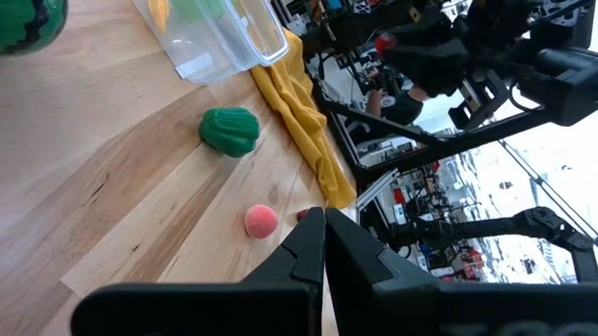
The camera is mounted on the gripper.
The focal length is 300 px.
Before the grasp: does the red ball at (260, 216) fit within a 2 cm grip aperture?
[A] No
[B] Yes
A

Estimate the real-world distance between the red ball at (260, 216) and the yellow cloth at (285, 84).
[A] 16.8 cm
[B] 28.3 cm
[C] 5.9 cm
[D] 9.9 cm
B

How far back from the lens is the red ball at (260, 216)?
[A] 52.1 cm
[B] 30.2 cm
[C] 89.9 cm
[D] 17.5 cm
B

